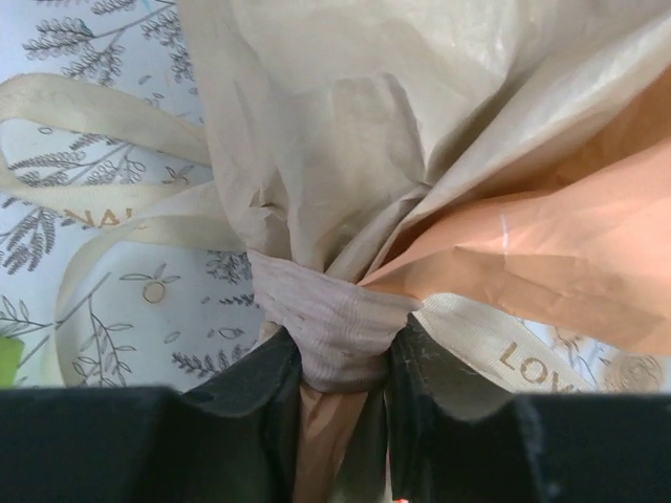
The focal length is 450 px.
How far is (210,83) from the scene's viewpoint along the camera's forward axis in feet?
0.354

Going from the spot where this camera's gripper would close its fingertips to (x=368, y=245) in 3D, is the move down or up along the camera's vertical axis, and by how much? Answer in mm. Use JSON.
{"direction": "up", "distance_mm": 21}

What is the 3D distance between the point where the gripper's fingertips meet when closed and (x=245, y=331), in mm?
56

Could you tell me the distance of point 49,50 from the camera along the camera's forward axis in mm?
179

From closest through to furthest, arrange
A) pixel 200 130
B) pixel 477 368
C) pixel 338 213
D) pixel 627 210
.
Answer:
pixel 627 210 → pixel 338 213 → pixel 477 368 → pixel 200 130

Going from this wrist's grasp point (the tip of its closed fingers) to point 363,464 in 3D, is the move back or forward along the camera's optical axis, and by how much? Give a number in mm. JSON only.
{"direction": "back", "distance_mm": 43}

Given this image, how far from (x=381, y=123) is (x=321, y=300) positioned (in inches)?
1.51

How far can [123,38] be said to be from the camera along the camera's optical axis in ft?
0.590

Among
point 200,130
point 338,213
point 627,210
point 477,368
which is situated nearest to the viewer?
point 627,210

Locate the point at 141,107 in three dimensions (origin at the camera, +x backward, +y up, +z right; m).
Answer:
(-0.180, 0.056, -0.075)

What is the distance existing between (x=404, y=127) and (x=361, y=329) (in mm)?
43

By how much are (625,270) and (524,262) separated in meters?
0.016

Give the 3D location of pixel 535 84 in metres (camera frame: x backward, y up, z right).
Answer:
(-0.087, 0.033, 0.040)

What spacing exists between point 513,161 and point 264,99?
5.2 centimetres

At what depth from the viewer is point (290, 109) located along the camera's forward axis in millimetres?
91

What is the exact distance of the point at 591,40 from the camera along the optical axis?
0.086 m

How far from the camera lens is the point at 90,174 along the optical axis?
0.180 m

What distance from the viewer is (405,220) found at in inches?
3.57

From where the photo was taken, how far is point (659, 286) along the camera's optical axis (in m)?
0.072

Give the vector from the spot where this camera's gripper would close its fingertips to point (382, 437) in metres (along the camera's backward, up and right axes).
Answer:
(0.041, -0.025, 0.004)

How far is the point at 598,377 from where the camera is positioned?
0.189 metres

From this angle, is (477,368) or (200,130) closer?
(477,368)

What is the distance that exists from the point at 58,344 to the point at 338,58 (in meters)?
0.160

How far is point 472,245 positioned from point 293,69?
1.89 inches

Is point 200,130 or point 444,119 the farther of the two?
point 200,130

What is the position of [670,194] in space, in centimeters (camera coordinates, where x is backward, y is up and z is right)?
(-7.4, 1.0, 5.8)
